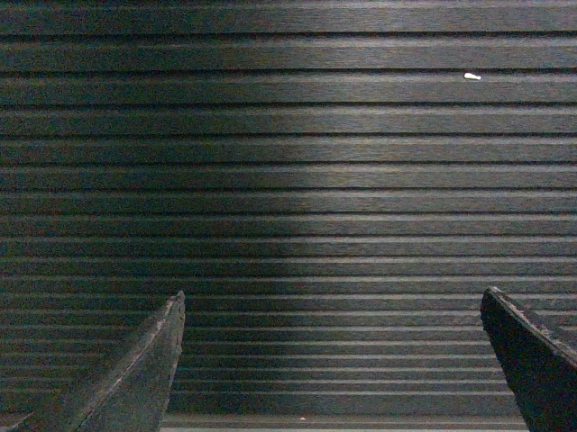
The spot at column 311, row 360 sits 38.9 cm from the camera.
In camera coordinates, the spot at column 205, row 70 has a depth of 24.2 cm.
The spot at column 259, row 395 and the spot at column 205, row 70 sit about 34.0 cm from each other.
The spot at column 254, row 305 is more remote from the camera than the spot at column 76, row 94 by 9.7 cm.
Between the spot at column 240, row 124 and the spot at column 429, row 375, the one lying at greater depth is the spot at column 429, row 375.
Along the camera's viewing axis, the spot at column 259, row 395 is 40.6 cm out.
